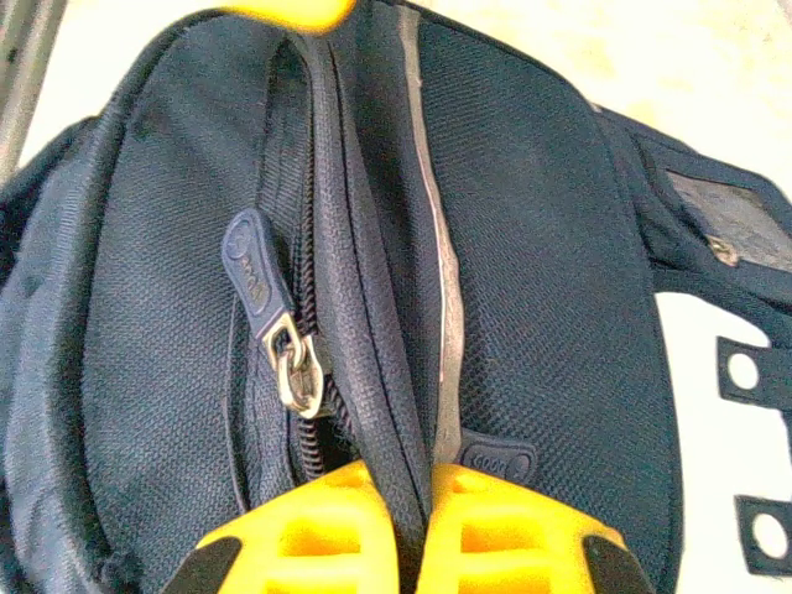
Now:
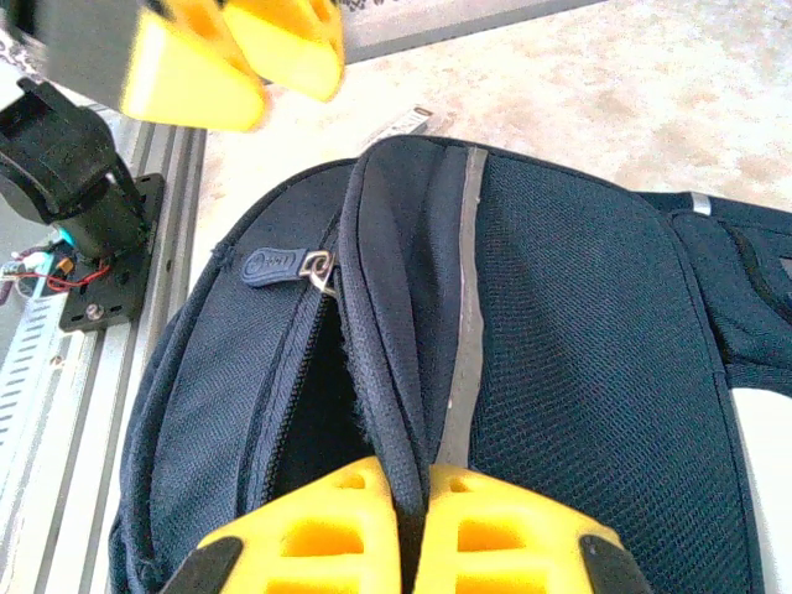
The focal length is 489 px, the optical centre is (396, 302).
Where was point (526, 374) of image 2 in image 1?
[498, 382]
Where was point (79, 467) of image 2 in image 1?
out of view
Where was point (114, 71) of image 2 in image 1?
out of view
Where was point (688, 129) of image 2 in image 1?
[657, 113]
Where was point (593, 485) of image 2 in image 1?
hidden
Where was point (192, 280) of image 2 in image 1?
[46, 88]
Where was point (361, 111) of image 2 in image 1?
out of view
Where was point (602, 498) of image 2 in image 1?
hidden
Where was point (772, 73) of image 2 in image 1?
[742, 85]
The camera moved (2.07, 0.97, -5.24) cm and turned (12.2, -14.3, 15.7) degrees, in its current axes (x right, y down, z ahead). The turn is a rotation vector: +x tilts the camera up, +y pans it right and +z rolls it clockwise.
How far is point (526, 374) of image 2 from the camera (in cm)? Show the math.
In image 1: (498, 382)
Lens distortion: small
Corrected for the turn = (498, 382) rotated by (-12.2, 14.3, -15.7) degrees = (682, 453)
Parallax in x = 682 - 526 = 156 px
Pixels from centre = 682 - 396 = 286 px
Depth = (focal length × move right - pixels from centre × move ahead) / parallax = (489 × 2.07 - 286 × (-5.24)) / 156 = (1012.23 - (-1498.64)) / 156 = 2510.87 / 156 = 16.1 cm
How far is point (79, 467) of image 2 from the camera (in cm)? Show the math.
In image 1: out of view, so can't triangulate
Depth by eye ≈ 34.2 cm
